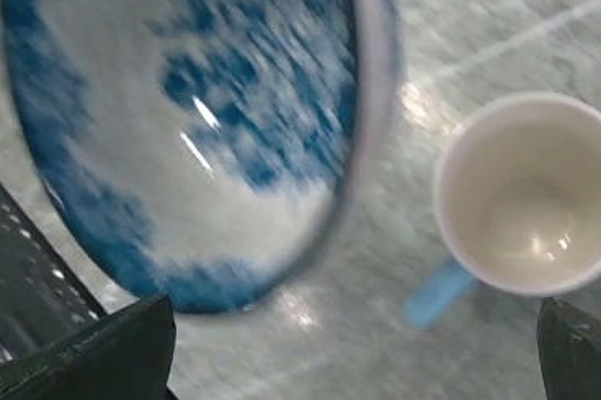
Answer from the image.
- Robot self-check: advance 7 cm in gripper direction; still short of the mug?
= Yes
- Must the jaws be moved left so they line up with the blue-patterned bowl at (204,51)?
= Yes
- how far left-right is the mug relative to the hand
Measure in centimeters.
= 9.2 to the right
